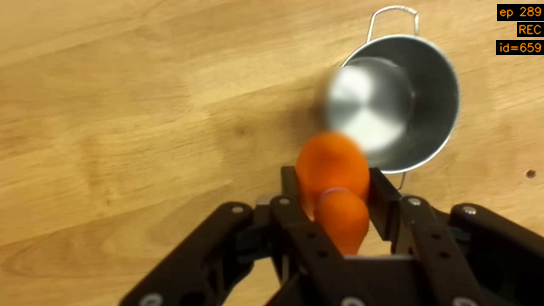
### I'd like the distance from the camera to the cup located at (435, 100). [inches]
9.6

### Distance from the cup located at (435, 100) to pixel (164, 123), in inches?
9.0

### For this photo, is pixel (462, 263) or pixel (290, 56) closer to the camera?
pixel (462, 263)

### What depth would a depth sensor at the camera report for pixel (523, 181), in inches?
11.8

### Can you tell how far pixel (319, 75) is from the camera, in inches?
10.9

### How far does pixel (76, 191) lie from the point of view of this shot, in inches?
11.5

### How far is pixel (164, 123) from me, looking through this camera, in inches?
11.1

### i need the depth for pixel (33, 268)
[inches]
12.0

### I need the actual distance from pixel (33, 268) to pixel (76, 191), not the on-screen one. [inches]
3.7

